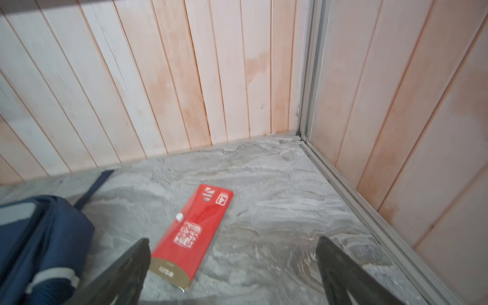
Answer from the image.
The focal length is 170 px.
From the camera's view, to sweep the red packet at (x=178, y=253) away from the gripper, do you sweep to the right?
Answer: no
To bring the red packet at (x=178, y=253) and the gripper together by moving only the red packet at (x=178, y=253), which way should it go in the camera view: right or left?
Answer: right
